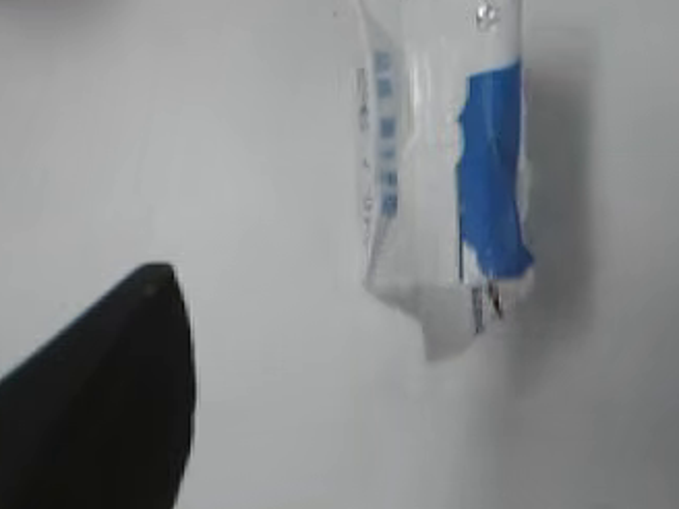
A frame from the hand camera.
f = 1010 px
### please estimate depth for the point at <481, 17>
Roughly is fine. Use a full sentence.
The depth of the point at <481, 17> is 19 cm.

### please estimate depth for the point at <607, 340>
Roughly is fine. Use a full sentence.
The depth of the point at <607, 340> is 28 cm.

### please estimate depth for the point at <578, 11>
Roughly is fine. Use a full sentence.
The depth of the point at <578, 11> is 28 cm.

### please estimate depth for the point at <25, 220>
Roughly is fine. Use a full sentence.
The depth of the point at <25, 220> is 30 cm.

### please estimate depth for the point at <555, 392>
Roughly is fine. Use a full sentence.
The depth of the point at <555, 392> is 28 cm.

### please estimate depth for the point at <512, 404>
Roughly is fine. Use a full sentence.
The depth of the point at <512, 404> is 28 cm.

